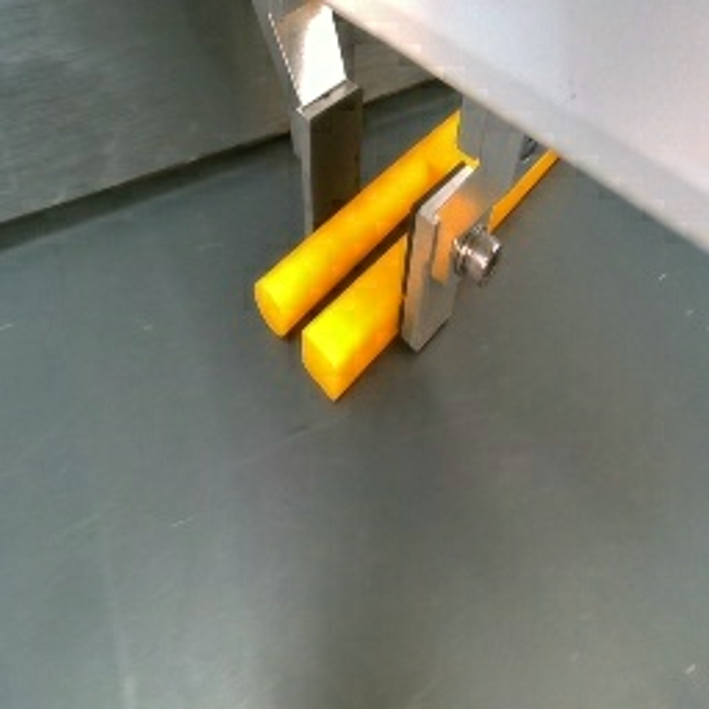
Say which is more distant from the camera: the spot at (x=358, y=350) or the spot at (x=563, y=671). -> The spot at (x=358, y=350) is deeper.
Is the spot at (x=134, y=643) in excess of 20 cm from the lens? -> no
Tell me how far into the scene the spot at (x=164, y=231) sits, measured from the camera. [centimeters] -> 16.2 cm or so.
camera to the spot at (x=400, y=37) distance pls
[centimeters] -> It's roughly 8.0 cm from the lens.
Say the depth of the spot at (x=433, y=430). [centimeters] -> It's 12.8 cm away.
